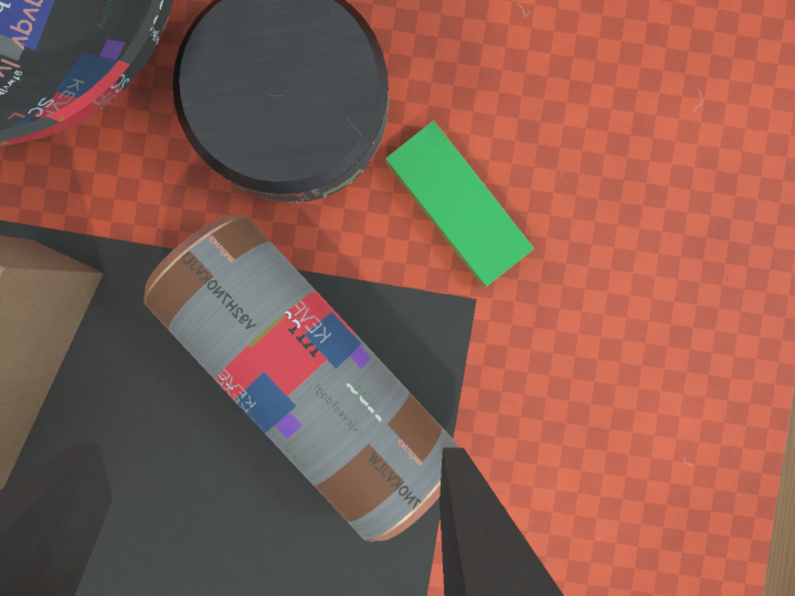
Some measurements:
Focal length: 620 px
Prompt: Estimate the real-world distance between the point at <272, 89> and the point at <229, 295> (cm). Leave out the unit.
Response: 8.3

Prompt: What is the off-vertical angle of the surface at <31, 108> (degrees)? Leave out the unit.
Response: 50

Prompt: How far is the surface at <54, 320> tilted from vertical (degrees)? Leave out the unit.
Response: 0

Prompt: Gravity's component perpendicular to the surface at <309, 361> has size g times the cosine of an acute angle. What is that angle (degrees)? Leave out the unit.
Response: 21

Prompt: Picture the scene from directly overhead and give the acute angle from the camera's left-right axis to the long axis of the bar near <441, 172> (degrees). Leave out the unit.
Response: 52

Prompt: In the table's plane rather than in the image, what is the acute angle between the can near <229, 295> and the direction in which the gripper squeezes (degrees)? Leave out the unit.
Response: 47

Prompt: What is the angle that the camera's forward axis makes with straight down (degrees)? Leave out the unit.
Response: 1

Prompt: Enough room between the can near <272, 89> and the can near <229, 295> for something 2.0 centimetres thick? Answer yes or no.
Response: no

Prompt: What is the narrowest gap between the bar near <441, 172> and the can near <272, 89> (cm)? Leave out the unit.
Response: 0.5

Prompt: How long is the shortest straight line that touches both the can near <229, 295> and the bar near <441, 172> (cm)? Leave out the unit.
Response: 5.5

